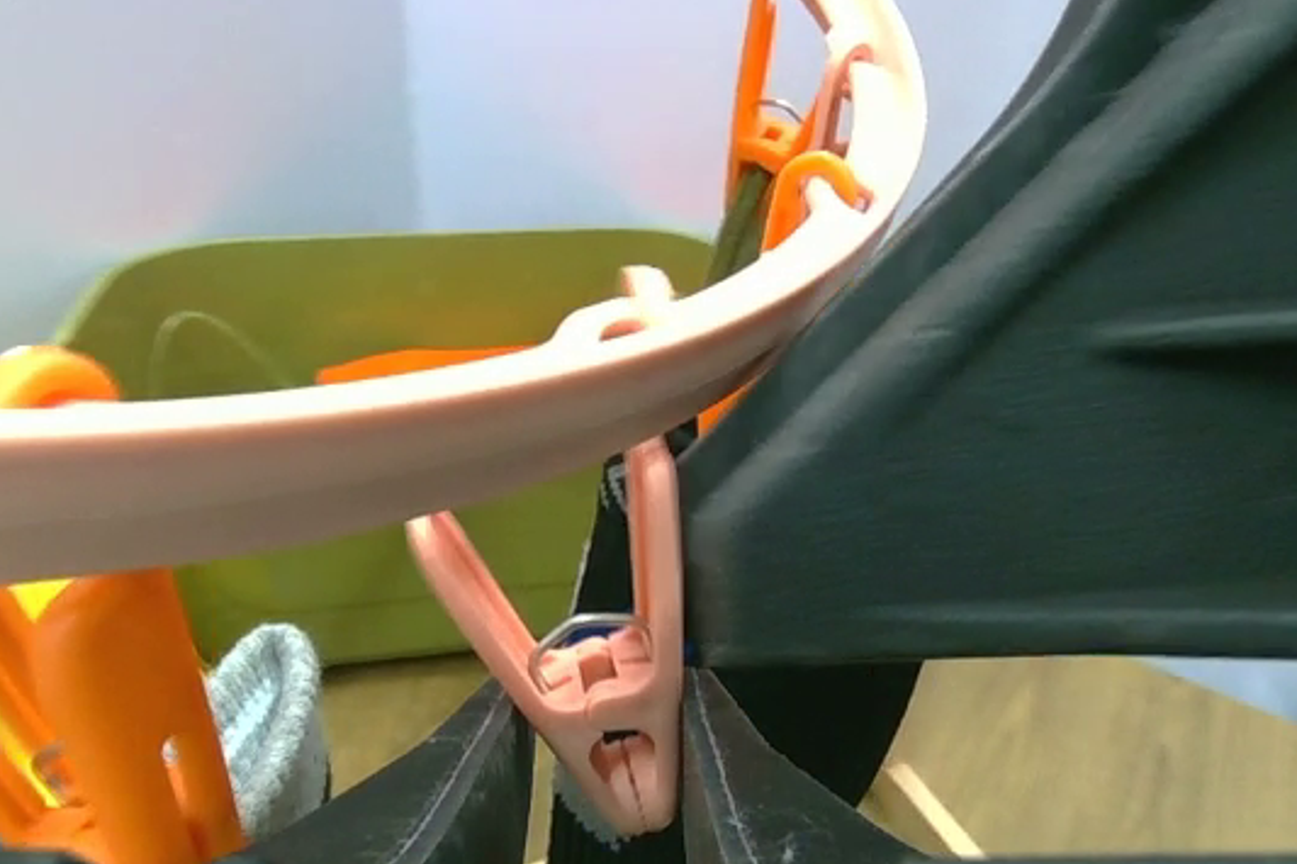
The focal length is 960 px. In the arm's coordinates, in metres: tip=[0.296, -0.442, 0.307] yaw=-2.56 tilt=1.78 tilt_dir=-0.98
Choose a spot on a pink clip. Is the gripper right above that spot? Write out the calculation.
Pink clip: at (604, 694)
Where the gripper would land: (605, 691)
Error right in the image ≈ 0.000 m
Error up in the image ≈ -0.012 m
Image right, in the arm's axes = (cos(yaw), sin(yaw)) = (cos(-2.56), sin(-2.56)) = (-0.836, -0.549)
Image up, in the arm's axes = (-sin(yaw), cos(yaw)) = (0.549, -0.836)
Move = error right × image right + error up × image up = 0.000 × (-0.836, -0.549) + (-0.012) × (0.549, -0.836) = (-0.007, 0.010) m
Target = tip + move = (0.296, -0.442) + (-0.007, 0.010) = (0.289, -0.432) m
Length of the move = √((-0.007)² + 0.010²) = 0.012 m
Lined up (within 0.02 m)? 0.012 < 0.02, so yes
